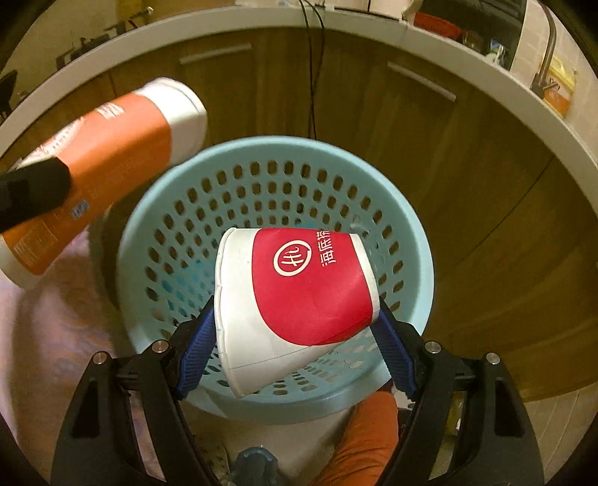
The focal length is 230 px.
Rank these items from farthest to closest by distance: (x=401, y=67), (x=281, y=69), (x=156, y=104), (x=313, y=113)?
(x=313, y=113) → (x=281, y=69) → (x=401, y=67) → (x=156, y=104)

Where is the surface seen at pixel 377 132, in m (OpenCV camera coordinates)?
(0.167, -0.234, 0.427)

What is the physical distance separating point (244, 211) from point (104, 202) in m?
0.240

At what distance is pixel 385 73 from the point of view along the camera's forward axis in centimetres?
32.2

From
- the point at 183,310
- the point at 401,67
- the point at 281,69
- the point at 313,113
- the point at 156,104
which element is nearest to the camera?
the point at 156,104

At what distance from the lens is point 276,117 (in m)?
0.509

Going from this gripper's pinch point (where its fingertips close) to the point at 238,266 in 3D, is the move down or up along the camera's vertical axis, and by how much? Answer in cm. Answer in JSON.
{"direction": "up", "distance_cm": 2.6}

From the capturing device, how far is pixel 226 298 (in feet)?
0.302

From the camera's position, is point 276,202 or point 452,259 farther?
point 452,259

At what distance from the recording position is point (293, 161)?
0.846 ft

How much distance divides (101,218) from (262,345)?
0.672 ft

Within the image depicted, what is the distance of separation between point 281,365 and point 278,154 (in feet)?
0.743

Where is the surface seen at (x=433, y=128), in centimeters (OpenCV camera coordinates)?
(23.5, -20.0, 31.3)

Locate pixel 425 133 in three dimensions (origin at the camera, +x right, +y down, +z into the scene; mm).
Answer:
(229, -198, 334)

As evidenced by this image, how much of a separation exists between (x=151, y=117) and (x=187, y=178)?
6.12 inches

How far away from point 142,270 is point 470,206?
47.7 centimetres

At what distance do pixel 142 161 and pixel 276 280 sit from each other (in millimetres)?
79

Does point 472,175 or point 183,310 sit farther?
point 472,175

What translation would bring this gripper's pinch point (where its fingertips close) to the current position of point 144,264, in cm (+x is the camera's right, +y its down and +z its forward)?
(-13.6, -1.8, 3.9)

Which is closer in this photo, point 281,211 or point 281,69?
point 281,211

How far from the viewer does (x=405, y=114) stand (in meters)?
0.346

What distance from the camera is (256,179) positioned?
0.898 feet

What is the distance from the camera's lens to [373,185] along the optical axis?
0.224 meters

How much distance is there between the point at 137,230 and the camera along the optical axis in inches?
6.56

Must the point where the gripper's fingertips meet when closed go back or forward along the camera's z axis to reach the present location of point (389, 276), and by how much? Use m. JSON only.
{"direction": "forward", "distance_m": 0.086}

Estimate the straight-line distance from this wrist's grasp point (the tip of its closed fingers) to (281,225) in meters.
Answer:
0.225

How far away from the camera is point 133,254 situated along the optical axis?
157 mm
